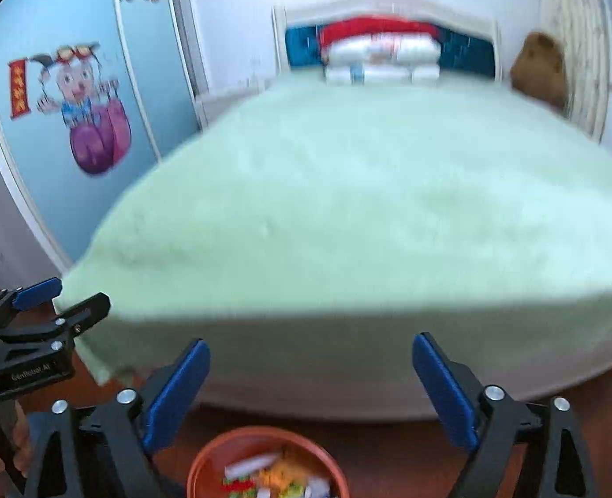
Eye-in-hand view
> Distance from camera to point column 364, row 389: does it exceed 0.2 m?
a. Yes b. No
a
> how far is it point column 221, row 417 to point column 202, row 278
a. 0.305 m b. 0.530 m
b
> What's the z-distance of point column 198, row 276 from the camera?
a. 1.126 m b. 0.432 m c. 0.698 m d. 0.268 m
d
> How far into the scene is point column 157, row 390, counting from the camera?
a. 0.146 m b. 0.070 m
b
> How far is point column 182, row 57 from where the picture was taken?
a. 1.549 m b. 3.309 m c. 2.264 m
a
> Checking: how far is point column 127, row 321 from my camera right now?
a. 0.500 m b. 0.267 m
b
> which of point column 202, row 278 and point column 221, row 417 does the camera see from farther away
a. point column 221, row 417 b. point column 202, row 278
a
